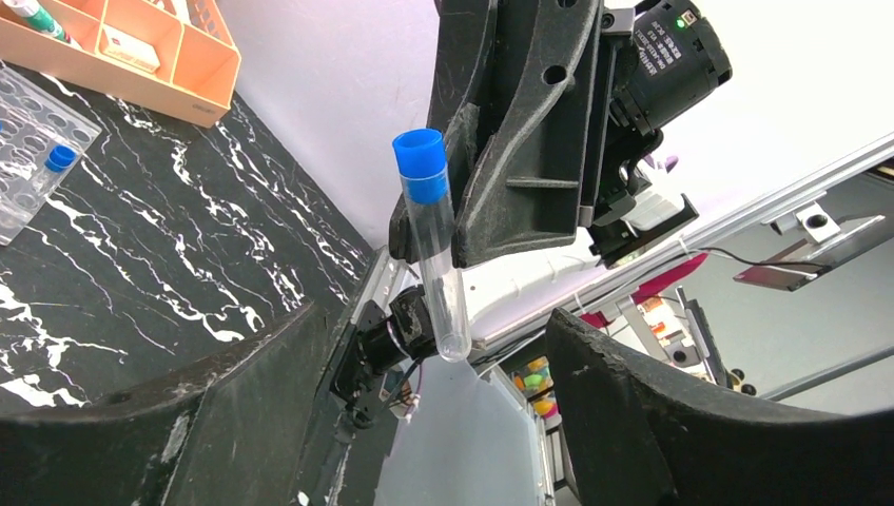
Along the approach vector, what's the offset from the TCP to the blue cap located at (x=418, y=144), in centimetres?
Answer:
1.0 centimetres
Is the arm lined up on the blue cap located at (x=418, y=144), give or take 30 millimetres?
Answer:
No
